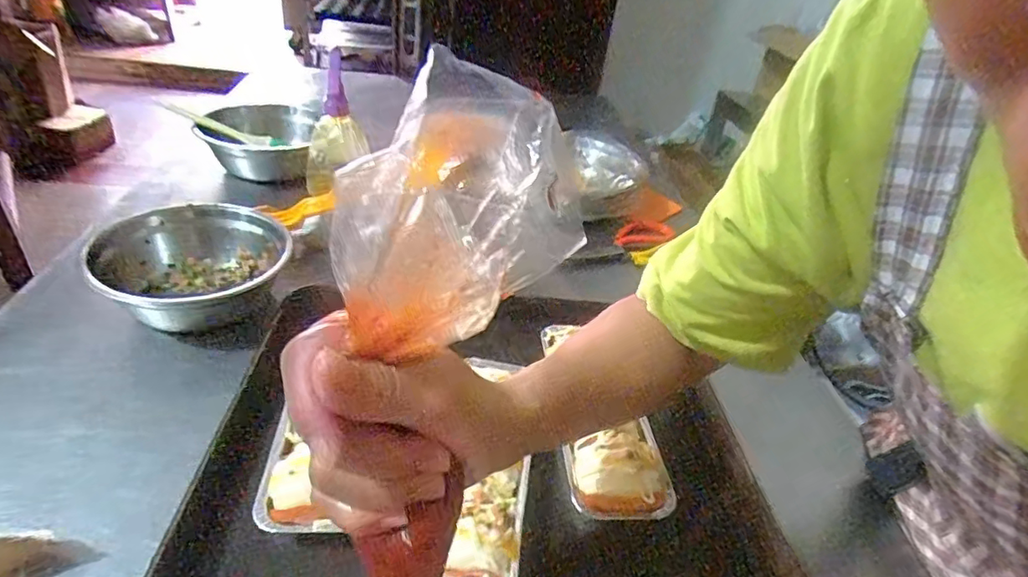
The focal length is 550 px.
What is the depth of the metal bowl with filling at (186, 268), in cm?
53.7
